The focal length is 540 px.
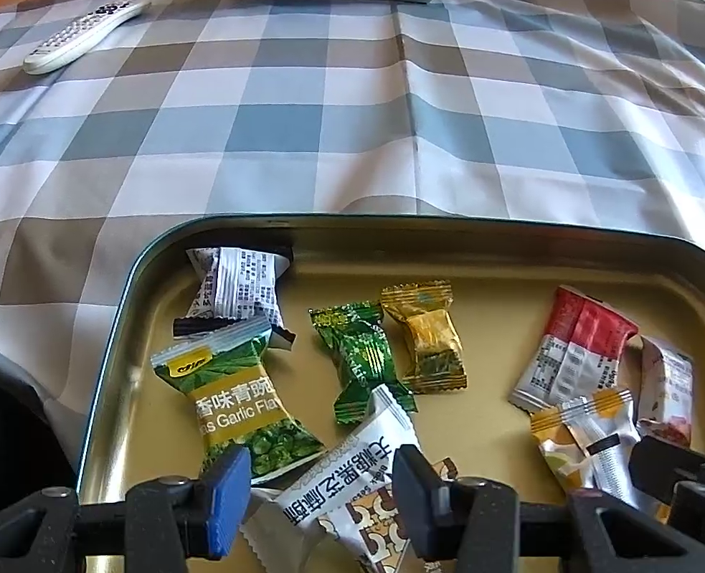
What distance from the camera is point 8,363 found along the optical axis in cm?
22.8

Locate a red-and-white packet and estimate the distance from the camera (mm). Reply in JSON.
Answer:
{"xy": [576, 351], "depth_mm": 230}

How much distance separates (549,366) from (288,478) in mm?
125

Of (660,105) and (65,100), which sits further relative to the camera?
(660,105)

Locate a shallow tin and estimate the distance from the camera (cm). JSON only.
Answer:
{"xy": [462, 231], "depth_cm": 25.1}

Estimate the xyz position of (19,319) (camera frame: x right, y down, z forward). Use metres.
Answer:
(-0.191, 0.016, 0.265)

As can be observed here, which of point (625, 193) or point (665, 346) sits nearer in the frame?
point (665, 346)

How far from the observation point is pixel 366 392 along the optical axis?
0.212 metres

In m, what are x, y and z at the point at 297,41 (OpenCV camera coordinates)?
(-0.049, -0.229, 0.461)

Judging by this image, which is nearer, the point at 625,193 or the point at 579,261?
the point at 579,261

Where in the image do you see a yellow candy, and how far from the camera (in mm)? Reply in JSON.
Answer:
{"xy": [425, 337], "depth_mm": 223}

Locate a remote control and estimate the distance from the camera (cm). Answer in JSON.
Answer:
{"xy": [81, 33], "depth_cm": 43.8}

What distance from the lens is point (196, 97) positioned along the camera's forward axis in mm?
394

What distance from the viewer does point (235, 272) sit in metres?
0.227

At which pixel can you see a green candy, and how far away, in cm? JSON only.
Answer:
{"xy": [357, 359], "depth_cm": 21.7}

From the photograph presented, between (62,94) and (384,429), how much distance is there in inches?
16.18

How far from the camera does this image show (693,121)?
42.5cm

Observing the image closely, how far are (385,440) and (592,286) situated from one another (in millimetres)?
149

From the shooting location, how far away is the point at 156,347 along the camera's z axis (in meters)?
0.230

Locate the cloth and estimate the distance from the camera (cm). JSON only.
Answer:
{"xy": [318, 116], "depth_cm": 37.6}

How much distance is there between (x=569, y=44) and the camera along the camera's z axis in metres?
0.497

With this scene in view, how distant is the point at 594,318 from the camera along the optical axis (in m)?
0.240

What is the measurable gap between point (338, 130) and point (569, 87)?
0.755ft
